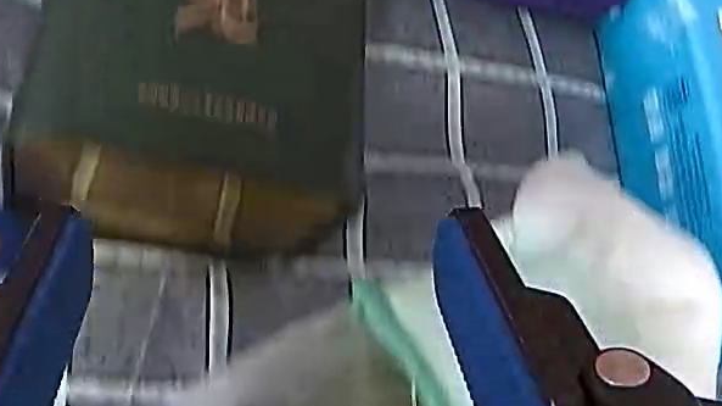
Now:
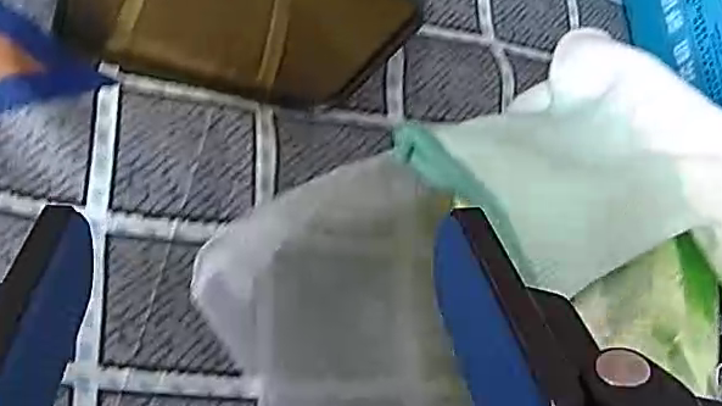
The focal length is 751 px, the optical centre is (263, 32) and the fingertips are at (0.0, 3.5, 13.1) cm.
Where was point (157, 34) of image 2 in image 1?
[110, 200]
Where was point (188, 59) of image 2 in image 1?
[141, 222]
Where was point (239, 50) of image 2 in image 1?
[192, 211]
